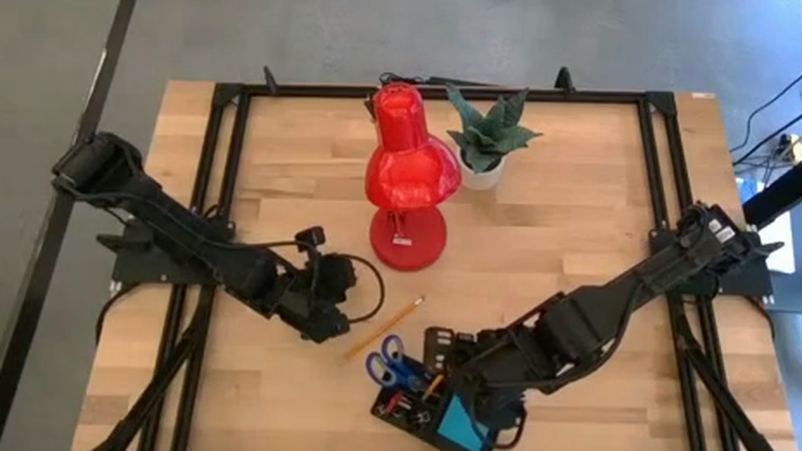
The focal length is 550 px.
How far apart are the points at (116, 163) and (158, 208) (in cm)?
9.0
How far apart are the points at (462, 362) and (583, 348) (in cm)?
19.7
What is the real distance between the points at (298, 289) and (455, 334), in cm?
25.2
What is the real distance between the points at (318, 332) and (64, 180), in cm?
37.8
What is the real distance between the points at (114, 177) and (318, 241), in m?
0.311
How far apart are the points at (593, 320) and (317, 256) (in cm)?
49.9
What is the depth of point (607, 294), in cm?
58.4
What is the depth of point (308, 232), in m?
0.907
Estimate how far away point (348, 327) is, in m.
0.889
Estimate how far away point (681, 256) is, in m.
0.605
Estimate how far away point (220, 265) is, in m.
0.733
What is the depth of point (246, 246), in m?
0.752
